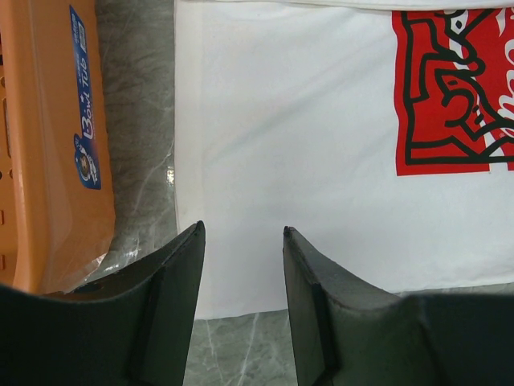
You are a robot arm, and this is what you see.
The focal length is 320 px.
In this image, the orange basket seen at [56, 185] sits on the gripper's left.
